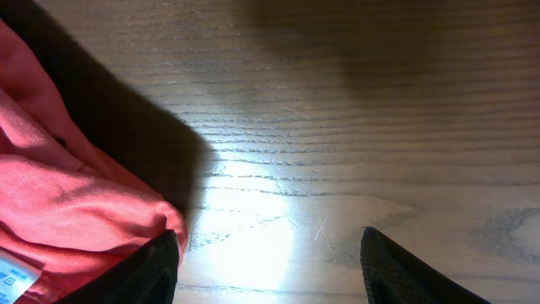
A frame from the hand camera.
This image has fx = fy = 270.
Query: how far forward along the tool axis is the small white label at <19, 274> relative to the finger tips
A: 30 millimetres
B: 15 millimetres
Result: A
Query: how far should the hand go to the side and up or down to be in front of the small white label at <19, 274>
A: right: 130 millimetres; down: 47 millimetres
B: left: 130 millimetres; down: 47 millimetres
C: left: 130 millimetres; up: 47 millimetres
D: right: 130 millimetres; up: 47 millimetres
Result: B
